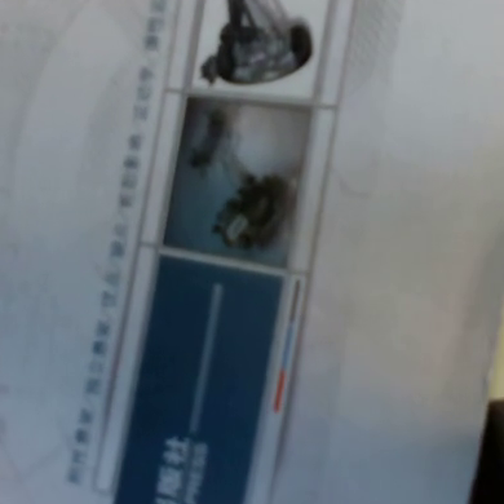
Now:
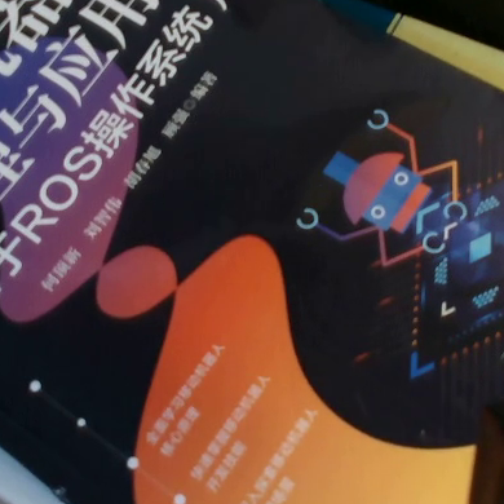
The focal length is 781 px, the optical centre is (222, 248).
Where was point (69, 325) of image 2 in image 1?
out of view
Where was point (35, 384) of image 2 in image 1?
out of view
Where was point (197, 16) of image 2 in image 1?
out of view
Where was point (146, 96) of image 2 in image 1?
out of view
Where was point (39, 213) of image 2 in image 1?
out of view
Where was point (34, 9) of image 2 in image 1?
out of view
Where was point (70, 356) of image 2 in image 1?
out of view
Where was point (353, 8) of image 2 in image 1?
out of view
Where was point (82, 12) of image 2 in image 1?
out of view
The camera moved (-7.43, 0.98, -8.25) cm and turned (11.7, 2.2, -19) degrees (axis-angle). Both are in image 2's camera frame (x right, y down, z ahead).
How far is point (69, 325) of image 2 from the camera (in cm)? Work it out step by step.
Same point in image 1: out of view, so can't triangulate
Depth by eye ≈ 23.5 cm
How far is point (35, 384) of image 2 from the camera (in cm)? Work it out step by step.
Same point in image 1: out of view, so can't triangulate
Depth by eye ≈ 23.1 cm
